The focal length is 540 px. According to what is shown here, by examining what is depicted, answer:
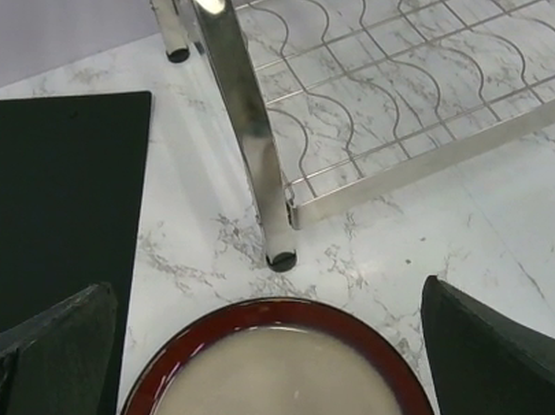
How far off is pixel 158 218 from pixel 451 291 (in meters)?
0.344

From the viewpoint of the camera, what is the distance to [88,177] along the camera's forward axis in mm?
470

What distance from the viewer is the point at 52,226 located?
0.445 m

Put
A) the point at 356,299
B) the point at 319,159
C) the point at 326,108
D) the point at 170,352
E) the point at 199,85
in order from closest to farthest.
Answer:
the point at 170,352 → the point at 356,299 → the point at 319,159 → the point at 326,108 → the point at 199,85

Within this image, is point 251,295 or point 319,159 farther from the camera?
point 319,159

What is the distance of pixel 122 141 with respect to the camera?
488 mm

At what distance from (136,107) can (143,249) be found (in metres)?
0.152

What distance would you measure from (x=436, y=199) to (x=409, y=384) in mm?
157

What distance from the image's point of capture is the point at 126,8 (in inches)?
21.21

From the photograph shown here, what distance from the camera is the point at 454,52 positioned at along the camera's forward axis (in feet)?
1.684

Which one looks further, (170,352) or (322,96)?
(322,96)

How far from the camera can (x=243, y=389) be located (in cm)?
35.7

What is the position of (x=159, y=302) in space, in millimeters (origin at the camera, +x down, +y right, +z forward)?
(72, -89, 404)

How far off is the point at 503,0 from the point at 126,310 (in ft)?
1.531

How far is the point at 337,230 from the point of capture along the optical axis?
42.2 cm

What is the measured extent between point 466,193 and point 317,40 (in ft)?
0.728

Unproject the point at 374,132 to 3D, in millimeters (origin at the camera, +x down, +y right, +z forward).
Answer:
(-65, 85, 472)

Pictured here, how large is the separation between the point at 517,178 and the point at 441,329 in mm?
341

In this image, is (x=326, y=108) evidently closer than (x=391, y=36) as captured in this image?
Yes

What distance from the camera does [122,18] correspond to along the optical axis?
545 millimetres

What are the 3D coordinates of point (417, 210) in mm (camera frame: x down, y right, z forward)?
(2, 110, 424)

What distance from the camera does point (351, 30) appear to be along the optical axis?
543 millimetres

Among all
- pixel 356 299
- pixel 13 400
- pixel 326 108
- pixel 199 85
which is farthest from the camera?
pixel 199 85
